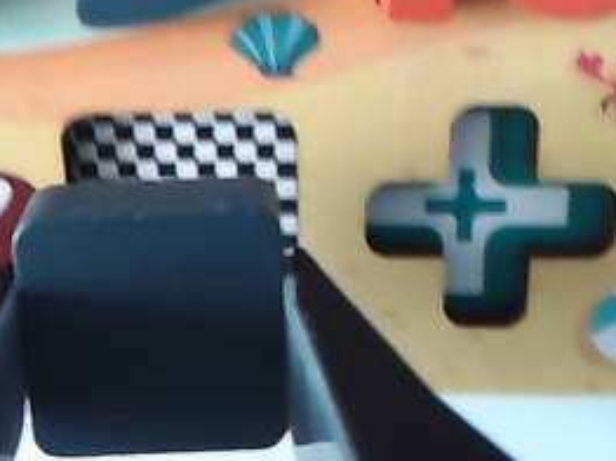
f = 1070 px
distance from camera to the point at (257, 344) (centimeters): 11.8
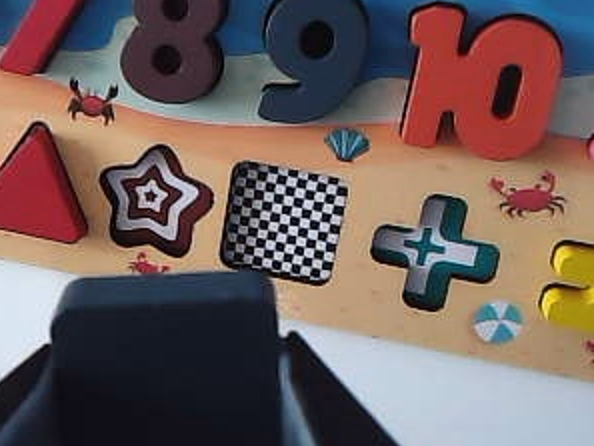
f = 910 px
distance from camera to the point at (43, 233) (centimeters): 26.5
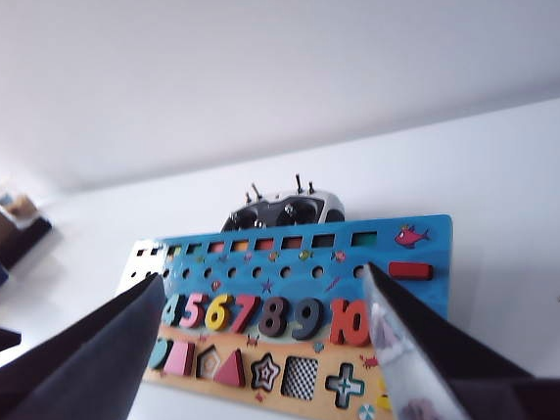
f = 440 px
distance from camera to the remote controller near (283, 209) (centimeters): 53.0
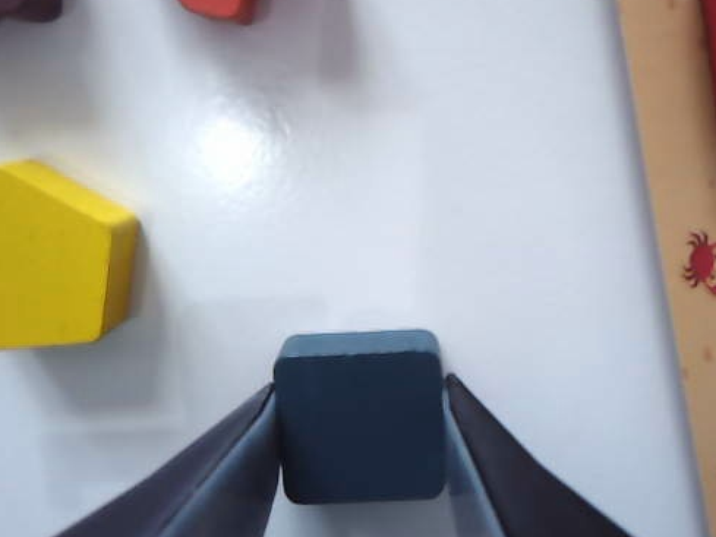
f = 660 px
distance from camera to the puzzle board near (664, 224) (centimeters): 11.5
